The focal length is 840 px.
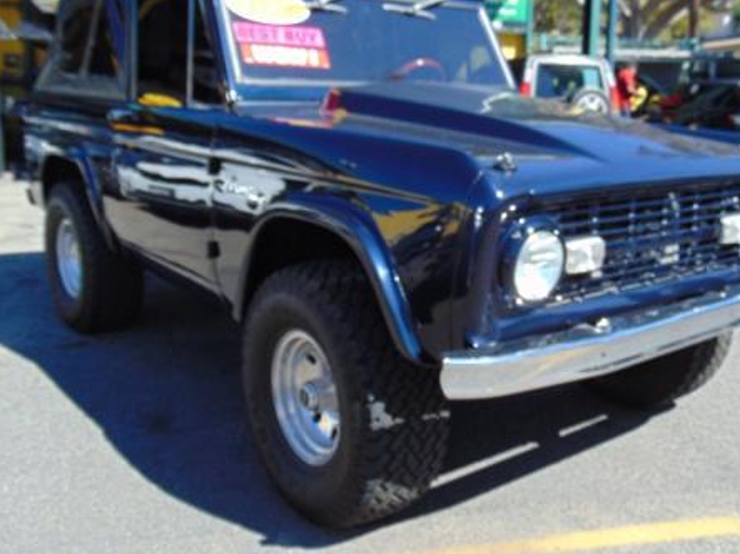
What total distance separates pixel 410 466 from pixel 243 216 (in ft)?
3.79

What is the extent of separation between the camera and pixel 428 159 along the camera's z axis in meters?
2.51

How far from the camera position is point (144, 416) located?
4.04 meters

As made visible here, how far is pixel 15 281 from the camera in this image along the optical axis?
6.61m

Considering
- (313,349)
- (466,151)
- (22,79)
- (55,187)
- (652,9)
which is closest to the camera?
(466,151)

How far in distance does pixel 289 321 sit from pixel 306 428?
1.51ft

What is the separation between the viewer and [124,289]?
16.5 ft

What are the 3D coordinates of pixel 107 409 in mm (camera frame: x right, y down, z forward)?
(-1254, 635, 4111)

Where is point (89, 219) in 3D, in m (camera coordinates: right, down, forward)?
(-1.59, -0.33, 4.83)

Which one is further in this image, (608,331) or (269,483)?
(269,483)

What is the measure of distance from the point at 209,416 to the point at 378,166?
75.0 inches

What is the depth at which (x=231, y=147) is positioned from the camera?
129 inches

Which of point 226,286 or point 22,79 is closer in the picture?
point 226,286

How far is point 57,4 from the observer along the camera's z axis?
5.34 m

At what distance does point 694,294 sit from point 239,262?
1.71m

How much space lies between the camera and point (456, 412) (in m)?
4.06

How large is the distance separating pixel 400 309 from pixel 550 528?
1.10 meters

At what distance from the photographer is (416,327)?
8.23 feet

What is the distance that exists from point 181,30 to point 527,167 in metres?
2.03

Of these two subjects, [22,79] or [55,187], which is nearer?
[55,187]

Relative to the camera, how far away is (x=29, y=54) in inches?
651

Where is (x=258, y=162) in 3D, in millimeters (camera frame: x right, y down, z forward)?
(-410, -421, 3095)

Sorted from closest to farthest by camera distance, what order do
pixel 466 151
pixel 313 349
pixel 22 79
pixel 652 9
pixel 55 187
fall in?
pixel 466 151, pixel 313 349, pixel 55 187, pixel 22 79, pixel 652 9
